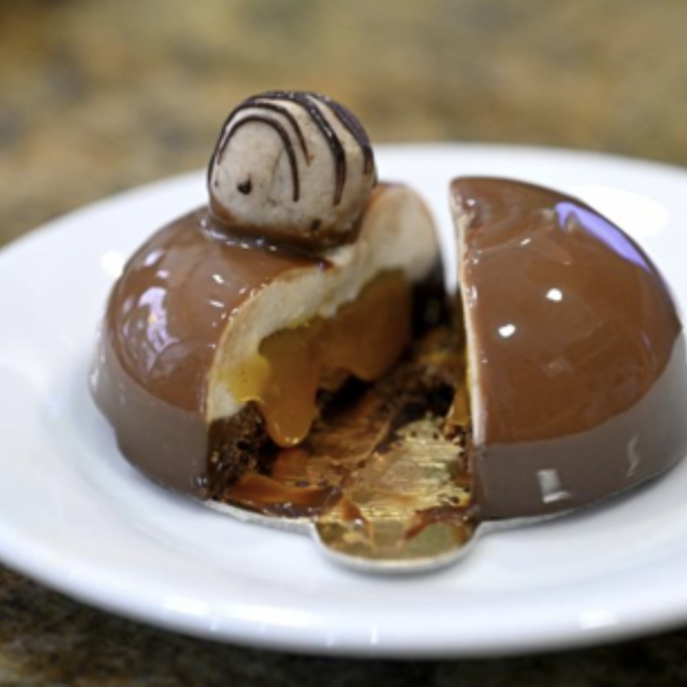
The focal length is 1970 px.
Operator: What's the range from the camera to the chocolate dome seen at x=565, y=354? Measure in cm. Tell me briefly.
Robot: Estimated at 27.4 cm.
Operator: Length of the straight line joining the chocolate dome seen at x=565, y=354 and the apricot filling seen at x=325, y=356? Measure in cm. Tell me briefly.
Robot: 4.6 cm
